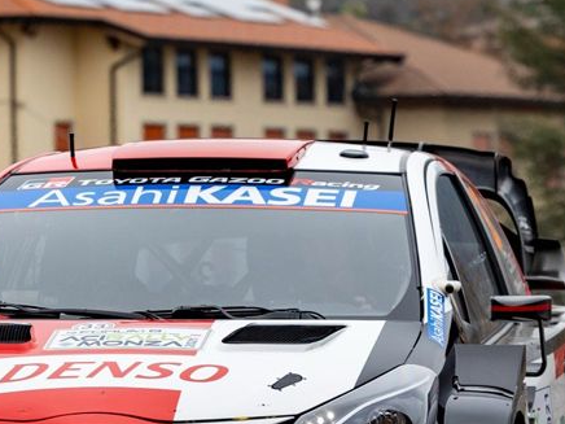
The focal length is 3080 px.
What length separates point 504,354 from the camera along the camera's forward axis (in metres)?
8.71

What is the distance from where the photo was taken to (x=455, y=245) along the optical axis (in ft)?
31.2

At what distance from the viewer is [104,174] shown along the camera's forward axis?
9.60 metres

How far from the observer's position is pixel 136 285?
29.5 feet

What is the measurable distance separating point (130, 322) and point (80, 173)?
3.51ft

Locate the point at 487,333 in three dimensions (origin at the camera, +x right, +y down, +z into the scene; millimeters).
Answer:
(624, 371, 9395)

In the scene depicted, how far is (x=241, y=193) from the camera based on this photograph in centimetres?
944

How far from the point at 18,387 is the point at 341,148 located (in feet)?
6.94

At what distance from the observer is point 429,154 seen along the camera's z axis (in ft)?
33.6

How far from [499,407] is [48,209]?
68.2 inches

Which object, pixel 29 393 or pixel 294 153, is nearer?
pixel 29 393

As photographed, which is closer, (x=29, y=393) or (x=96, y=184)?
(x=29, y=393)

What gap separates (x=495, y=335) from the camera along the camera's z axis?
9498 millimetres

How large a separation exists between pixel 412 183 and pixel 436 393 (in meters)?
1.42

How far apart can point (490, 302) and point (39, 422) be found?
1926 millimetres

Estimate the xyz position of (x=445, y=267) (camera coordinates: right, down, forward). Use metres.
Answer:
(0.48, 0.17, 9.15)

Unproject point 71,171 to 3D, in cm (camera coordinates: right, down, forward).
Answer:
(-66, -13, 966)

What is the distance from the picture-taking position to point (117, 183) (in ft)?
31.3

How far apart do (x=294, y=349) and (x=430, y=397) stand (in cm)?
41

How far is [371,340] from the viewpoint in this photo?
334 inches
